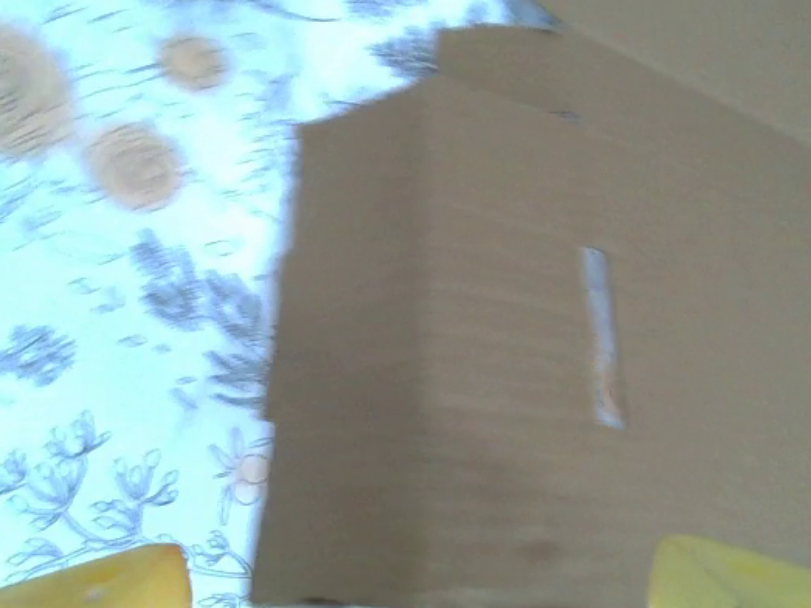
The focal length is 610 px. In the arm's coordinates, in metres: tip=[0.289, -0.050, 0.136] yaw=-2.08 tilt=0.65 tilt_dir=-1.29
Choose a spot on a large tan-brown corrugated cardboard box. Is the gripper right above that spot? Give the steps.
Large tan-brown corrugated cardboard box: pixel (450, 480)
Going straight down, the gripper lands at: (245, 449)
Offset right in the picture ≈ 0.025 m
Offset up in the picture ≈ 0.005 m (as if seen from straight overhead; perspective puts the point's pixel below the landing spot)
Picture right, in the arm's axes = (cos(yaw), sin(yaw)) = (cos(-2.08), sin(-2.08)) = (-0.487, -0.873)
Picture up, in the arm's axes = (-sin(yaw), cos(yaw)) = (0.873, -0.487)
Move = offset right × picture right + offset up × picture up = 0.025 × (-0.487, -0.873) + 0.005 × (0.873, -0.487) = (-0.008, -0.024) m
New position = tip + move = (0.289, -0.050) + (-0.008, -0.024) = (0.281, -0.074) m
Distance to move = √((-0.008)² + (-0.024)²) = 0.025 m
Lined up (within 0.02 m)? 0.025 ≥ 0.02, so no
